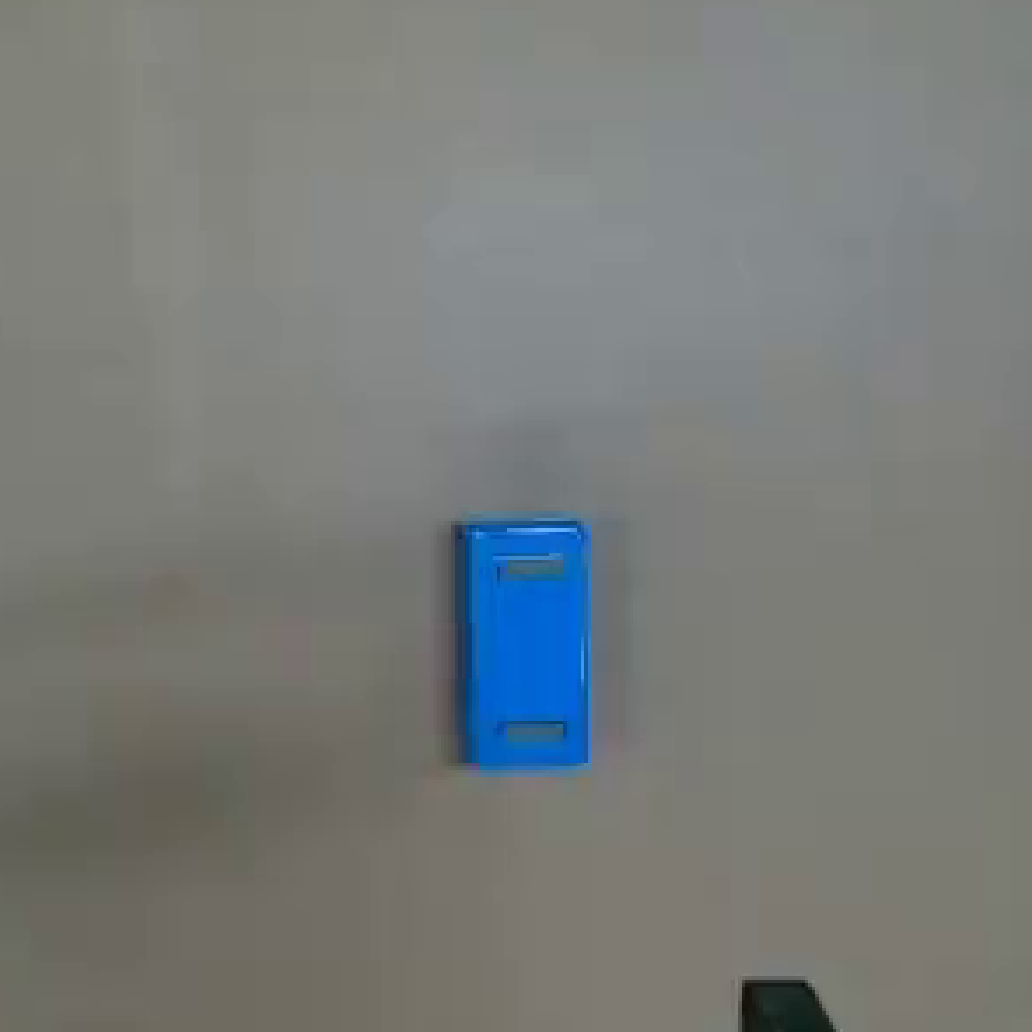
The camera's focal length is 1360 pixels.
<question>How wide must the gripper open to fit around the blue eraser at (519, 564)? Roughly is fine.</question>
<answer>~5cm</answer>
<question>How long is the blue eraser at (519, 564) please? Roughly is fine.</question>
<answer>~11cm</answer>
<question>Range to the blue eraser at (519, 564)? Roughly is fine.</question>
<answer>~58cm</answer>
